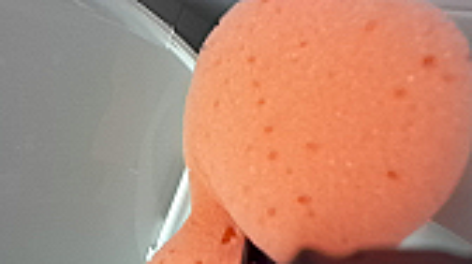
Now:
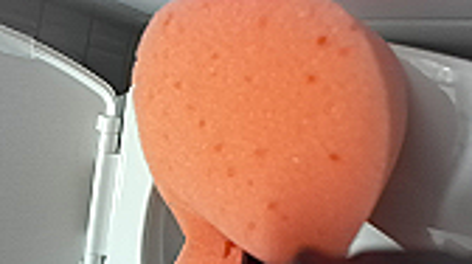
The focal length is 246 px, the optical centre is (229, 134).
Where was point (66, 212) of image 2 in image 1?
[152, 196]
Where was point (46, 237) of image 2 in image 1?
[130, 216]
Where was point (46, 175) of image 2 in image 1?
[145, 159]
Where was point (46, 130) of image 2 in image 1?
[156, 117]
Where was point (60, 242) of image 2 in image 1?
[140, 223]
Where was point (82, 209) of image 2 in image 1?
[166, 196]
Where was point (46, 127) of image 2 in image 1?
[157, 114]
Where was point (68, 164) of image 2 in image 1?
[166, 152]
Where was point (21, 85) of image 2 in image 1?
[148, 71]
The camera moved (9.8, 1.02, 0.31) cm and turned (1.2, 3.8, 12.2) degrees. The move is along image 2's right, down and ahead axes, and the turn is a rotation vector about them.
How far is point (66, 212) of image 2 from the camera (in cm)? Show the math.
Match in image 1: (152, 196)
Lens distortion: small
Without the rotation = (152, 196) rotated by (-1.2, -3.8, -12.2) degrees = (149, 220)
Parallax in x = 149 - 66 = 83 px
Pixels from centre = 149 - 229 = -80 px
Depth = (focal length · move right - pixels from centre · move ahead) / parallax = (246 · 9.8 - (-80) · 0.31) / 83 = (2410.8 - (-24.8)) / 83 = 2435.6 / 83 = 29.3 cm
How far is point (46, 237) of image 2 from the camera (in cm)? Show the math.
Match in image 1: (130, 216)
Lens distortion: small
Without the rotation = (130, 216) rotated by (-1.2, -3.8, -12.2) degrees = (131, 246)
Parallax in x = 131 - 46 = 85 px
Pixels from centre = 131 - 229 = -98 px
Depth = (focal length · move right - pixels from centre · move ahead) / parallax = (246 · 9.8 - (-98) · 0.31) / 85 = (2410.8 - (-30.38)) / 85 = 2441.18 / 85 = 28.7 cm
